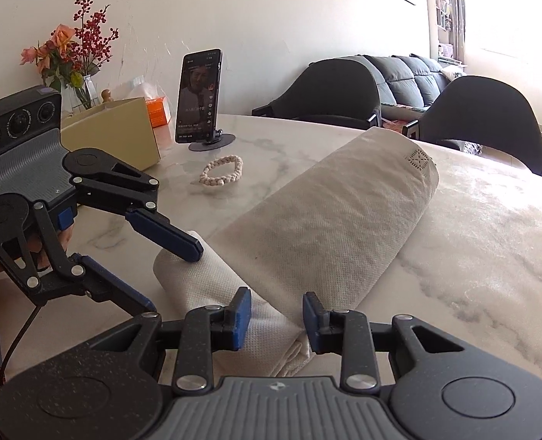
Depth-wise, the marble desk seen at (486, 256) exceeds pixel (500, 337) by 6.1 cm.
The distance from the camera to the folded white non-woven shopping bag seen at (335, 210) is 21.5 cm.
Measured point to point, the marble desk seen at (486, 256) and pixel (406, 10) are 316.5 cm apart.
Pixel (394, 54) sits 214.7 cm from the camera.
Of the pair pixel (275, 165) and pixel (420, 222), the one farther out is pixel (275, 165).
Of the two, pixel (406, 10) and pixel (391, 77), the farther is pixel (406, 10).
